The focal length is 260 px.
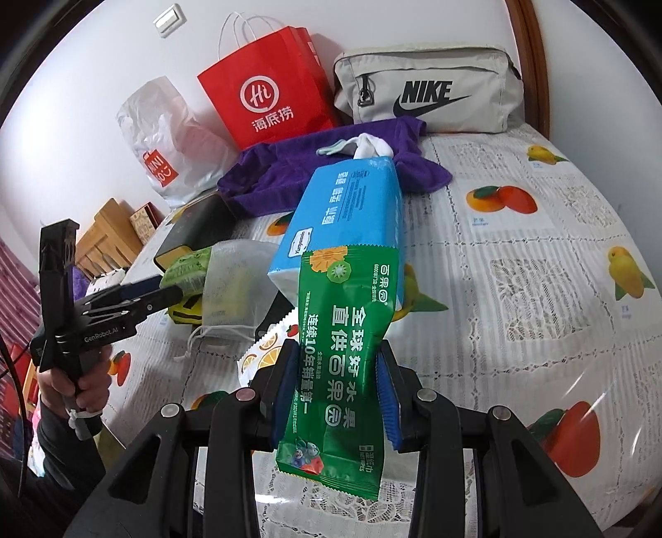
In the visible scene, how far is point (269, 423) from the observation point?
0.064 metres

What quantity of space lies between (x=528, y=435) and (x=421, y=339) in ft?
0.390

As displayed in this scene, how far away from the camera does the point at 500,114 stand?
304 mm

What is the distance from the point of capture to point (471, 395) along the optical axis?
13.0cm

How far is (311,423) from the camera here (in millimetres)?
97

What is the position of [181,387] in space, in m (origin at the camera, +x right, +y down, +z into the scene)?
(-0.154, 0.105, 0.204)

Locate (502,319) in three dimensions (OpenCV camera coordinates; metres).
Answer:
(0.118, 0.027, 0.152)

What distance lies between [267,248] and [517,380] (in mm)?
247

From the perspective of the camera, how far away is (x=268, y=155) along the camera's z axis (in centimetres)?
47.6

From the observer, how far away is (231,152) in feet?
1.680

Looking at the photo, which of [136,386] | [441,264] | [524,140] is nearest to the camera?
[441,264]

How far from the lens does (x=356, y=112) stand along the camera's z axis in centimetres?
39.5

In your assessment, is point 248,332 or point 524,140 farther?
point 524,140

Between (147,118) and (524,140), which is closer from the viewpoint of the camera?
(524,140)

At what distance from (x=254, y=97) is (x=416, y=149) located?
34.6 cm

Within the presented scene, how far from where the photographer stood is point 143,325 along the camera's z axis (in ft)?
0.954

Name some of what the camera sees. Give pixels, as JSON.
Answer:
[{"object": "sheer mesh drawstring pouch", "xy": [231, 285]}]

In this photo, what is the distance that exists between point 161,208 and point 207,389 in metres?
0.896
